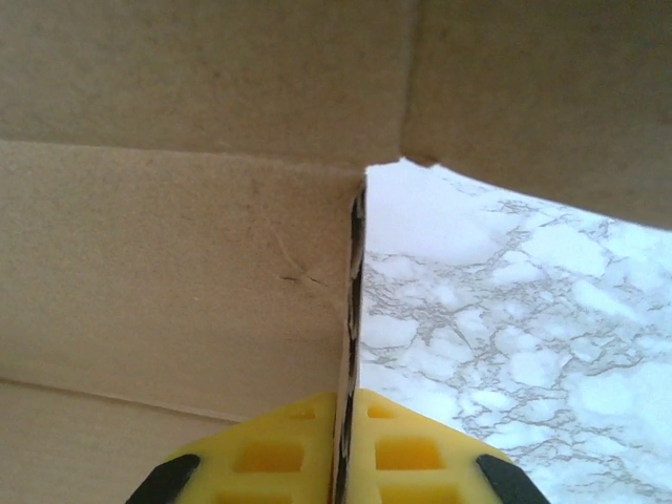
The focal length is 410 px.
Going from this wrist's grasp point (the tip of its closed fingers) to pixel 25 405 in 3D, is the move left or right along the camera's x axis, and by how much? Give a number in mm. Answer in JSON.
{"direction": "left", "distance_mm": 168}

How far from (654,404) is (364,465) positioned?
0.878 ft

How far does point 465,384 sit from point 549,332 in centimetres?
7.0

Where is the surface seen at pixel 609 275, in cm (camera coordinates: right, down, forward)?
(19.5, 1.4, 29.2)

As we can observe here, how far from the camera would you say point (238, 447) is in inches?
2.66

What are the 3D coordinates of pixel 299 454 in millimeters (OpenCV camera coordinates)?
(-6, 33, 68)

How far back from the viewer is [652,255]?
29.9 centimetres

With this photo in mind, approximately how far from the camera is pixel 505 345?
267mm

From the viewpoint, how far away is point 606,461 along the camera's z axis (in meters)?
0.229

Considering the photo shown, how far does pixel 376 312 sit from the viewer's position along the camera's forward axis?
0.930 feet

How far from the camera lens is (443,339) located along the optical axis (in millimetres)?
271

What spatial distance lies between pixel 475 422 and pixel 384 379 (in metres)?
0.058

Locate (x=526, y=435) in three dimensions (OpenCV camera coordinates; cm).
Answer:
(11.1, 10.4, 23.8)

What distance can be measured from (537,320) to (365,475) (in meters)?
0.254

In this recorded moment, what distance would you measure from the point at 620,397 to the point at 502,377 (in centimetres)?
6.9

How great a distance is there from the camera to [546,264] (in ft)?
0.979

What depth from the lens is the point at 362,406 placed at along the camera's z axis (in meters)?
0.082

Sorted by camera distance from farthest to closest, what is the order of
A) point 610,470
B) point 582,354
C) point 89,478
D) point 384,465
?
point 582,354, point 610,470, point 89,478, point 384,465

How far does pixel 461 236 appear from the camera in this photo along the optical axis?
314mm

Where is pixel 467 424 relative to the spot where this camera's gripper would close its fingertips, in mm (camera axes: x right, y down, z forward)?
(77, 64, 149)

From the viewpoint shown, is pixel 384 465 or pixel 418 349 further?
pixel 418 349

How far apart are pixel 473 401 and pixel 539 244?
13.3 centimetres

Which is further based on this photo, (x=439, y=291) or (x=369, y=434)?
(x=439, y=291)

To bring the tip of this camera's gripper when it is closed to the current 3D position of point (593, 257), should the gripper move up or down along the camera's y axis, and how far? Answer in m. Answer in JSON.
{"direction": "up", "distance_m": 0.034}

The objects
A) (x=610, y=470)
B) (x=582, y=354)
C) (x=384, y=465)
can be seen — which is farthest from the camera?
(x=582, y=354)

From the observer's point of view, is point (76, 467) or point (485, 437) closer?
point (76, 467)

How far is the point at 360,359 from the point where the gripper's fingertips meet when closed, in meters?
0.176
